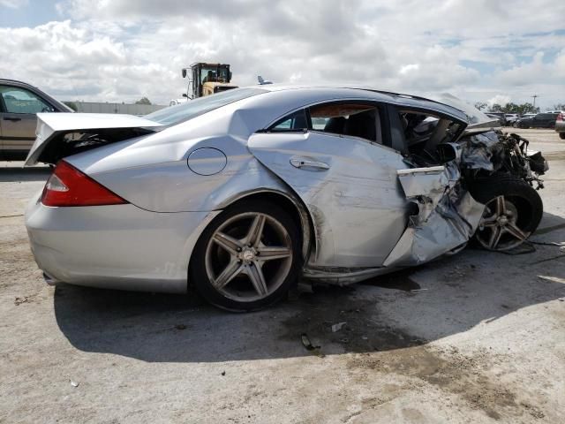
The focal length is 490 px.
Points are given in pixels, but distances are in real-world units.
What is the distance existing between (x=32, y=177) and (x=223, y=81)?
1333 cm

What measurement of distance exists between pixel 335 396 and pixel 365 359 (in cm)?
41

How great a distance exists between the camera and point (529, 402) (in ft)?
7.63

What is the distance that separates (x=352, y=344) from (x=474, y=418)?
31.9 inches

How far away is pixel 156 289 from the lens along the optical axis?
2.95m

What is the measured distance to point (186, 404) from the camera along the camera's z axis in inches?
88.0

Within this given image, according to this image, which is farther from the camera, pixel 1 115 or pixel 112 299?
pixel 1 115

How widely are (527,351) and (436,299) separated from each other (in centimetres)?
81

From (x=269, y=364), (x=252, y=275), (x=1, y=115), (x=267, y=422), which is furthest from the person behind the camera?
(x=1, y=115)

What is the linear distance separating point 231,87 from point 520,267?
1516 cm

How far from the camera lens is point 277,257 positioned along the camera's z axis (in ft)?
10.5

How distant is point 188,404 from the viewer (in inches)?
88.0

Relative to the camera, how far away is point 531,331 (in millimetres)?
3068

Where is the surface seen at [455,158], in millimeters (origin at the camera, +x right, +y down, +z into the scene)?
(1472, -453, 4172)

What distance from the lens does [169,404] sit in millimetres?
2230

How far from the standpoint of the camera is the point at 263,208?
3.07 meters

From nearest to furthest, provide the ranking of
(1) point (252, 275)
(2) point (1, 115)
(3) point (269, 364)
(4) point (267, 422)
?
(4) point (267, 422) < (3) point (269, 364) < (1) point (252, 275) < (2) point (1, 115)

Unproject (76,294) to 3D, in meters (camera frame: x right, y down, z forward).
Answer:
(-1.41, 0.56, 3.36)

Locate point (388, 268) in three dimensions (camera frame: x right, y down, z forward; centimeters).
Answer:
(80, 42, 371)

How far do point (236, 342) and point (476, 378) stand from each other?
4.25 ft

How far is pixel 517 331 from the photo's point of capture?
3064mm

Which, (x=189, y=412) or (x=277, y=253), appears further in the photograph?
(x=277, y=253)

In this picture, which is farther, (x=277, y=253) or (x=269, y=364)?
(x=277, y=253)
